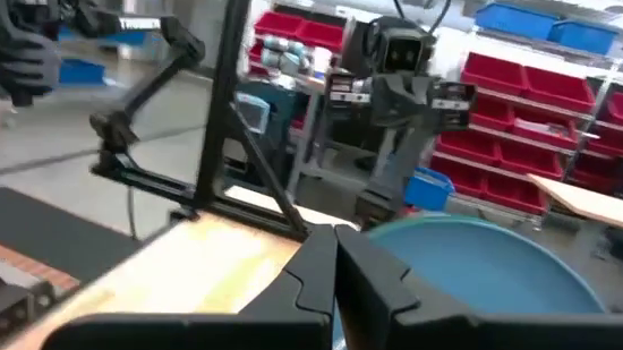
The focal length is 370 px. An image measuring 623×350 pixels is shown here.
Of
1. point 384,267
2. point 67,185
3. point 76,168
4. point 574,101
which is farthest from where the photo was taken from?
point 574,101

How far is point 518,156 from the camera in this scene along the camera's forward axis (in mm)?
3576

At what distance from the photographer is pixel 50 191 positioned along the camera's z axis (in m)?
2.224

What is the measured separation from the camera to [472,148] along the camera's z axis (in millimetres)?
3591

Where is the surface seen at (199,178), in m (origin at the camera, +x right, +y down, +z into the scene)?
(-0.236, 0.007, 0.767)

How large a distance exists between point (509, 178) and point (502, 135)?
0.438m

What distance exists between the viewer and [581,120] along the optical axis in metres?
3.469

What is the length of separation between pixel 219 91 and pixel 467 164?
3.346 m

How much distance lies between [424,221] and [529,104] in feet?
12.218

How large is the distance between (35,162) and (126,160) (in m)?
2.322

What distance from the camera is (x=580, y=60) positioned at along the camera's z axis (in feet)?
11.462

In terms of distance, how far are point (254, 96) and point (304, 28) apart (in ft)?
5.251

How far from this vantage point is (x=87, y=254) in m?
1.744

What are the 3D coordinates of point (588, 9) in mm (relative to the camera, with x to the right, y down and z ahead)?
(2874, -1720, 3877)

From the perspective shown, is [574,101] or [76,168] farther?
[574,101]

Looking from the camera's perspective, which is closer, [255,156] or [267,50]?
[255,156]

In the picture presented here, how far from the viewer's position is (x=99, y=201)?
7.469 ft

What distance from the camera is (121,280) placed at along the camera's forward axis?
0.516 metres

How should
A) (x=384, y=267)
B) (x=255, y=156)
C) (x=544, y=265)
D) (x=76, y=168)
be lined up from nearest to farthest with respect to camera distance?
(x=384, y=267)
(x=544, y=265)
(x=255, y=156)
(x=76, y=168)

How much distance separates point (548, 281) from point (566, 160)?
12.808 feet

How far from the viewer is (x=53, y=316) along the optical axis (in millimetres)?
425

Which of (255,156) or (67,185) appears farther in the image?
(67,185)

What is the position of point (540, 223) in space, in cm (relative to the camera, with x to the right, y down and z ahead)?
(217.7, 46.3, 354.3)
